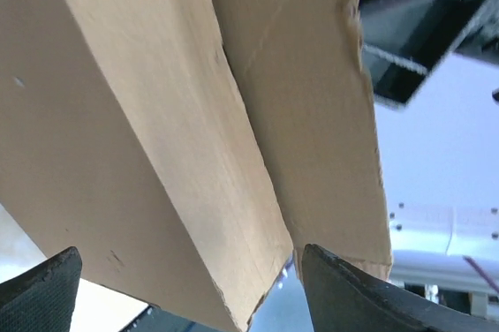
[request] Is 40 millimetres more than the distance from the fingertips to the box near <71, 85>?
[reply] no
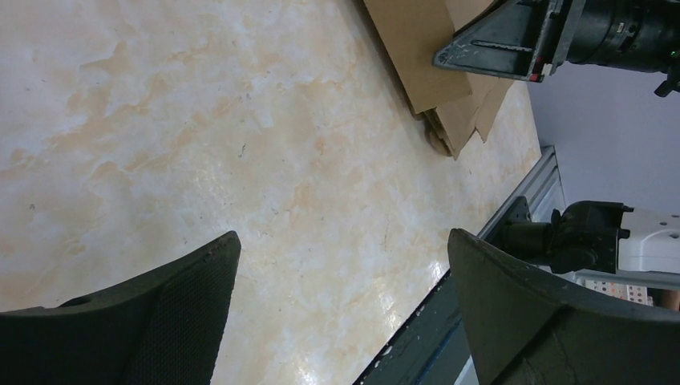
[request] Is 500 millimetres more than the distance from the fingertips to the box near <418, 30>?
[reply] yes
